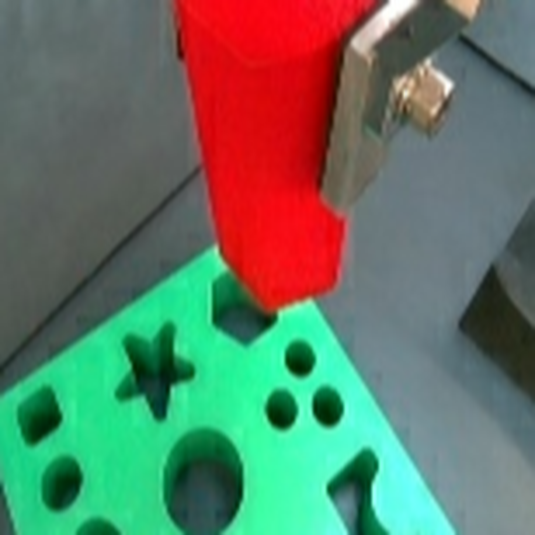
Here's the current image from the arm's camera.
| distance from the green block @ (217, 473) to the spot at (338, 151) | 12.0 inches |
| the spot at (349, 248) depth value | 19.2 inches |
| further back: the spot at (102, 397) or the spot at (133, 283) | the spot at (133, 283) |
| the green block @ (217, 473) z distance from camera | 15.6 inches |
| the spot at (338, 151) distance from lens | 5.0 inches |
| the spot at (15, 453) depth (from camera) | 13.8 inches |
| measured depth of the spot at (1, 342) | 16.4 inches |
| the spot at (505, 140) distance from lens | 21.6 inches |
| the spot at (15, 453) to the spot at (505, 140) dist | 19.1 inches |
